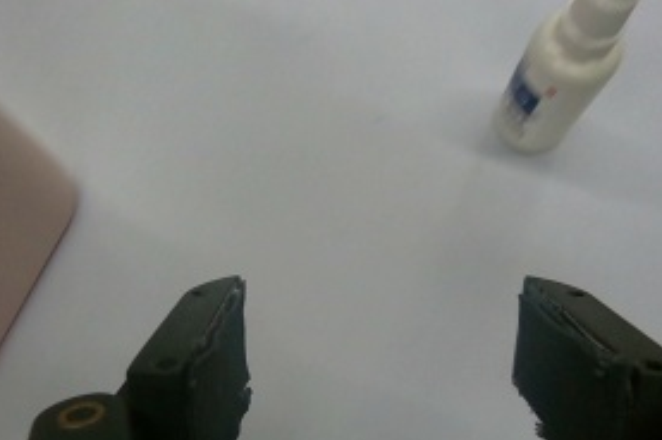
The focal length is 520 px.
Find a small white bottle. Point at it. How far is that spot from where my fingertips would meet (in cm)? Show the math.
Where the fingertips would meet: pixel (377, 314), depth: about 11.2 cm
Small white bottle: pixel (562, 77), depth: about 17.4 cm
Ahead = object depth - fingertip depth = 17.4 - 11.2 = 6.2 cm
Right of the fingertips: about 6.7 cm
Down from the fingertips: about -7.6 cm
Distance = sqrt(ahead^2 + right^2 + down^2) = sqrt(6.2^2 + 6.7^2 + (-7.6)^2) = 11.9 cm
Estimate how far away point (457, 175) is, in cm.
21.9
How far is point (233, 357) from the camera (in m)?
0.089
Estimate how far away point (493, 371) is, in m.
0.200
